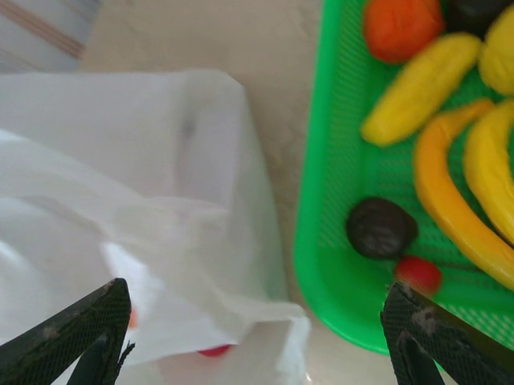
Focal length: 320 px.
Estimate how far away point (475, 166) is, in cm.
25.9
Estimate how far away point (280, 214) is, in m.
0.369
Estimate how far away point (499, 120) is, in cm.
26.1
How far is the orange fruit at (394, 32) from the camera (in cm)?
27.8
